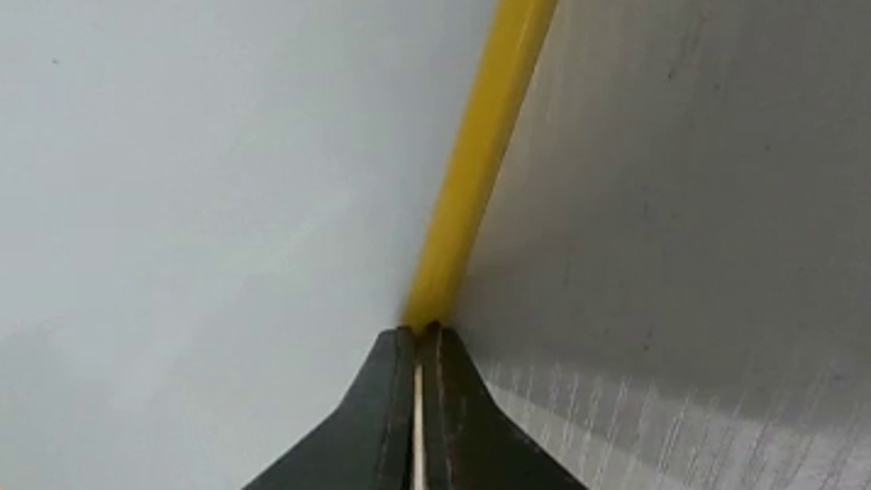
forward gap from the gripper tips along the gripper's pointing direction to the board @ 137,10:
0.051 m
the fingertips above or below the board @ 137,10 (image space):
below
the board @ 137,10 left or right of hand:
left
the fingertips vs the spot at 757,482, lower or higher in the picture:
higher
